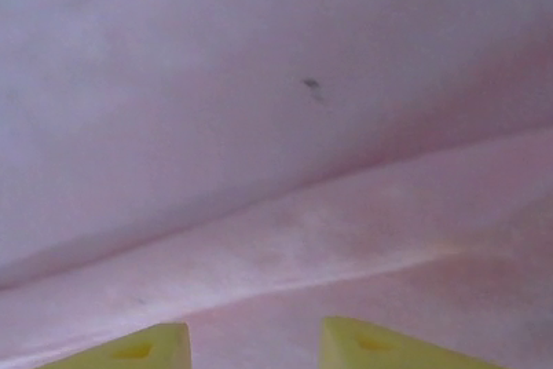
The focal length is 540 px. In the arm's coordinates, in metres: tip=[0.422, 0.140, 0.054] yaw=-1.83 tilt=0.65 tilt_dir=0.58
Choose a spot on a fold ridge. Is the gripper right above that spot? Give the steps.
Fold ridge: pixel (262, 252)
Where the gripper would land: (329, 292)
Gap right in the picture ≈ -0.017 m
Gap up in the picture ≈ 0.008 m
Picture right, in the arm's axes = (cos(yaw), sin(yaw)) = (cos(-1.83), sin(-1.83)) = (-0.256, -0.967)
Picture up, in the arm's axes = (-sin(yaw), cos(yaw)) = (0.967, -0.256)
Move = gap right × picture right + gap up × picture up = -0.017 × (-0.256, -0.967) + 0.008 × (0.967, -0.256) = (0.012, 0.014) m
Target = tip + move = (0.422, 0.140) + (0.012, 0.014) = (0.434, 0.154) m
Length of the move = √(0.012² + 0.014²) = 0.018 m
Lined up (within 0.02 m)? 0.018 < 0.02, so yes
